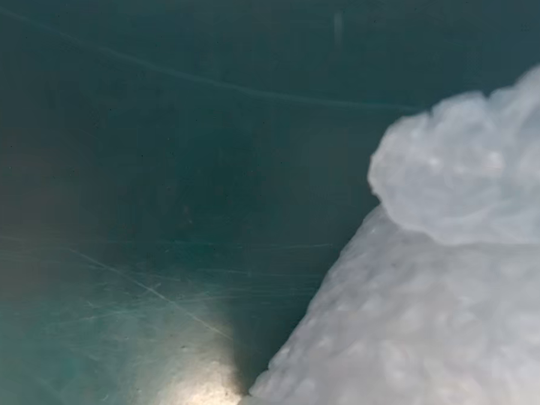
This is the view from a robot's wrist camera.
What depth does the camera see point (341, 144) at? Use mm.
124mm.
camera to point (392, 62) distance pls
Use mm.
121mm.
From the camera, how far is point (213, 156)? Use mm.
121mm.
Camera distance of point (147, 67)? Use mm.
116mm.
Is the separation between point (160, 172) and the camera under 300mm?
Yes.
